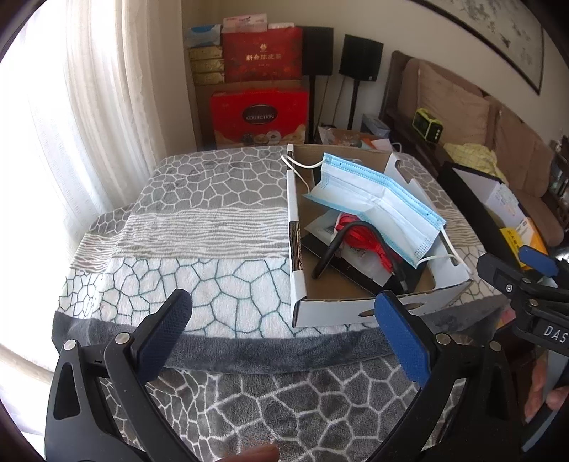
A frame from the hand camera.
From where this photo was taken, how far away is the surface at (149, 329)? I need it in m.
I'd say 0.068 metres.
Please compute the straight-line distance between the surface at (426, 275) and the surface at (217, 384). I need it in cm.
~26.1 centimetres
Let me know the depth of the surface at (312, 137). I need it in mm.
Close to 1032 millimetres.
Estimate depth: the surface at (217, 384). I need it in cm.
16.1 centimetres or so.
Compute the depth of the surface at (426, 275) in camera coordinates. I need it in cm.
Estimated at 22.3 centimetres.
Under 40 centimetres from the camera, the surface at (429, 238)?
yes
